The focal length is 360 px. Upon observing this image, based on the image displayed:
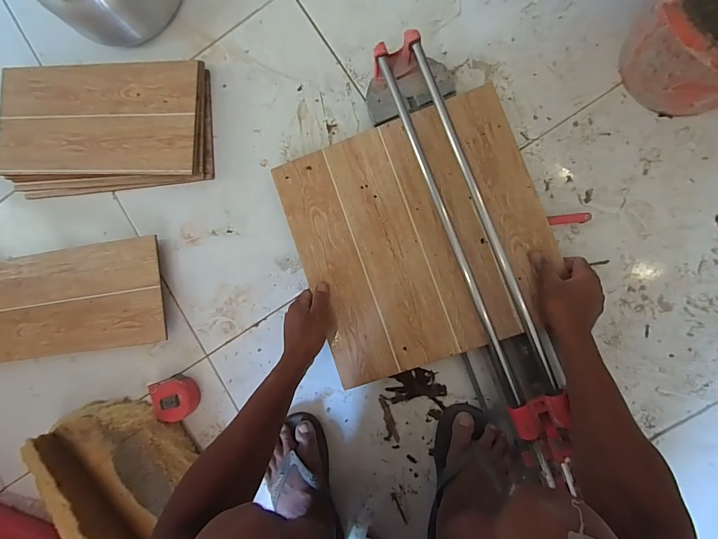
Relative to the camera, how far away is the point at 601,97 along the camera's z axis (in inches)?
23.50

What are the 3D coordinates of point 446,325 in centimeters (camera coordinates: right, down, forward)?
(14.0, 8.9, 57.6)

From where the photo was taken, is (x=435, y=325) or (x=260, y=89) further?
(x=260, y=89)

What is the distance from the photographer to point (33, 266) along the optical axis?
68.1 centimetres

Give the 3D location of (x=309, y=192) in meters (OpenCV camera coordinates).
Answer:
(-0.086, -0.132, 0.615)

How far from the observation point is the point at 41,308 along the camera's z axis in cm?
66.2

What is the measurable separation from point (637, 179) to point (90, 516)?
3.409 feet

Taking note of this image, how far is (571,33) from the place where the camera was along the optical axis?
60.9 cm

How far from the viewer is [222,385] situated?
0.658m

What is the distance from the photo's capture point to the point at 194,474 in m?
0.427

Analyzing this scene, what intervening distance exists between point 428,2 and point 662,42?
365 millimetres

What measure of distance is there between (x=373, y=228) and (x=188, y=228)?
353 mm

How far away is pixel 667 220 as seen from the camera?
0.577 meters

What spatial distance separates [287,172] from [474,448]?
0.549m

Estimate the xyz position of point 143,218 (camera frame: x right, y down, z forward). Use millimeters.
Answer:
(-413, -97, 686)

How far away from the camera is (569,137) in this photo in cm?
59.7

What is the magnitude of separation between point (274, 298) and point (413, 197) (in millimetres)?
303

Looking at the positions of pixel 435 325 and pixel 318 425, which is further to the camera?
pixel 318 425

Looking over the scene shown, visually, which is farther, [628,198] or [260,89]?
[260,89]

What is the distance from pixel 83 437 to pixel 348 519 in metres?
0.478

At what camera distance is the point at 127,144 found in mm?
646
